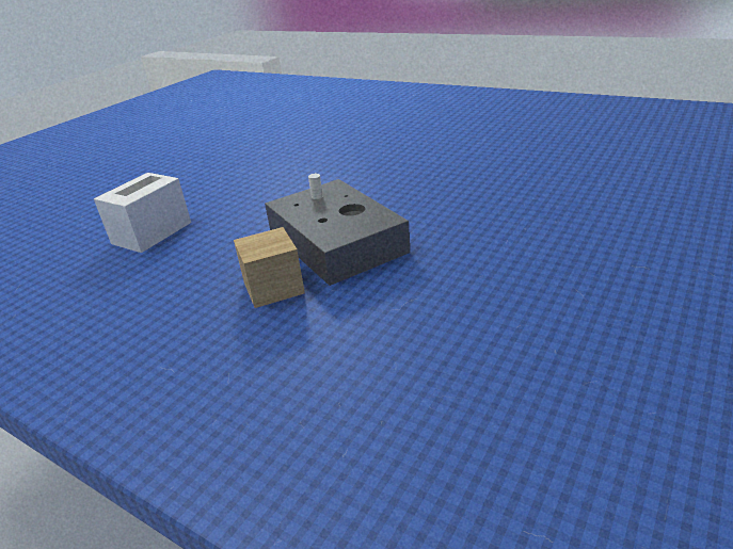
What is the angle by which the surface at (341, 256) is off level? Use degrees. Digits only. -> 90
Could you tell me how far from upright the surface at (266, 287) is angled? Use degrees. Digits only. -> 0
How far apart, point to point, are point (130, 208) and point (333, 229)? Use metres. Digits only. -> 0.216
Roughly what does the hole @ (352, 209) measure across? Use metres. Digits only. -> 0.027
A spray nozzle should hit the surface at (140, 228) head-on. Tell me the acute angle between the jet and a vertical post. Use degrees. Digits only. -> 90
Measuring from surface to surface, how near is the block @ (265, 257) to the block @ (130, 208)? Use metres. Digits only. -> 0.144
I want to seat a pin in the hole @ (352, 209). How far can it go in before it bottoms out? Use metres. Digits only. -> 0.008
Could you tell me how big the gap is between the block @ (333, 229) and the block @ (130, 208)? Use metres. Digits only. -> 0.106
